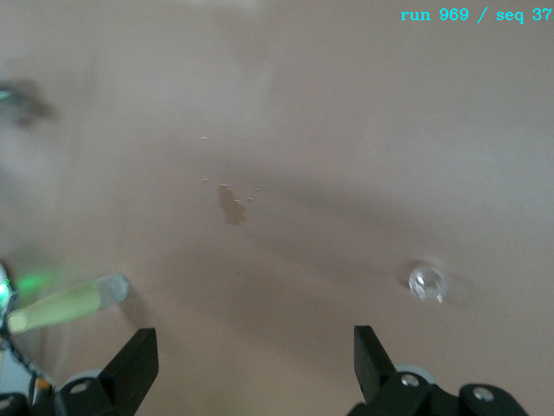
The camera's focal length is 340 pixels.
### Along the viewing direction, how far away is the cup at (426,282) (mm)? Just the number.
547

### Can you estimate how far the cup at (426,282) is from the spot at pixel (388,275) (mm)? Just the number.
61

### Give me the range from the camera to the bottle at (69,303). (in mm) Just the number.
689

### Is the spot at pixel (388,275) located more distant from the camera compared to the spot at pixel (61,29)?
No

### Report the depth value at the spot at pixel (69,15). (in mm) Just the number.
833

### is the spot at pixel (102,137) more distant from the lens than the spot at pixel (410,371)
Yes

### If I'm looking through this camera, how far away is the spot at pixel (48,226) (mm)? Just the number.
935

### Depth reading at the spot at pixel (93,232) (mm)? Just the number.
861

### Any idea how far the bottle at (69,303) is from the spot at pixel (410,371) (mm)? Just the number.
676

